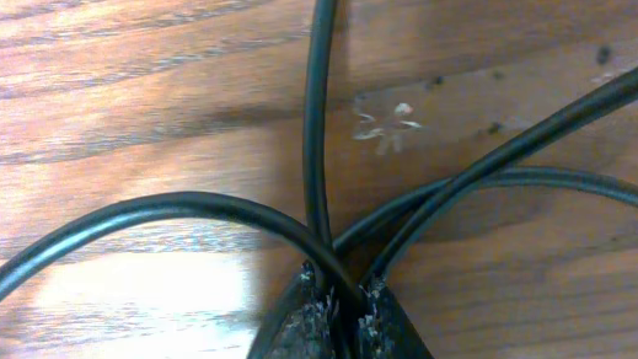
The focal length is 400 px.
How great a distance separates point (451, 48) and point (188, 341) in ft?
0.322

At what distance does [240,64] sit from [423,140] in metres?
0.048

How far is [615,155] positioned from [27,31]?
0.147m

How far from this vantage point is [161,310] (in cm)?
10.4

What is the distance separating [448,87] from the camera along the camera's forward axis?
94mm

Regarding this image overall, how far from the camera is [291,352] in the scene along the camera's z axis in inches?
2.73

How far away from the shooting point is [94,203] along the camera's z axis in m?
0.104

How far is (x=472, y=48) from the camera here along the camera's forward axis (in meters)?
0.093

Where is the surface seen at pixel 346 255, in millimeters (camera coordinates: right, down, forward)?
(7, 18, 97)

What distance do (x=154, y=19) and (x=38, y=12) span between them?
2.9cm

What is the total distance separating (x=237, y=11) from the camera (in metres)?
0.097

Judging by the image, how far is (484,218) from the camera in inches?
3.75

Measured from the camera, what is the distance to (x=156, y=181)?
10.2 centimetres

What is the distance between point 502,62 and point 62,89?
0.356 feet

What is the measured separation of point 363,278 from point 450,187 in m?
0.030

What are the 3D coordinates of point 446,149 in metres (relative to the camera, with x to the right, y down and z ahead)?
(0.031, -0.007, 0.095)

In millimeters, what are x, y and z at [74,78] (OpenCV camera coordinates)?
(-61, -25, 102)

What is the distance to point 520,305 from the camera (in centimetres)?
9.6
